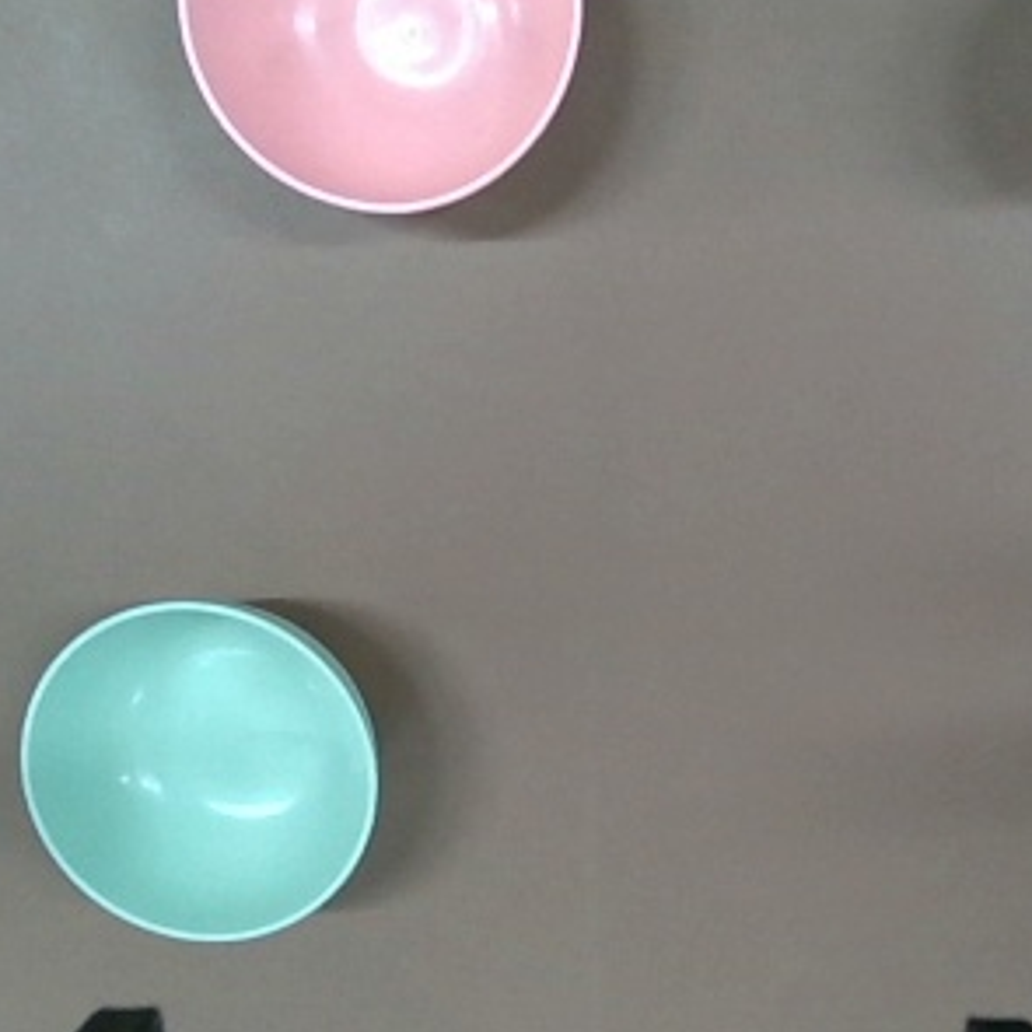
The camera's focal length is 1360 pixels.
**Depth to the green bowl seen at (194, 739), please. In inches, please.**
21.8 inches.

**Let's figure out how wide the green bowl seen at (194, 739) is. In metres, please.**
0.133 metres.

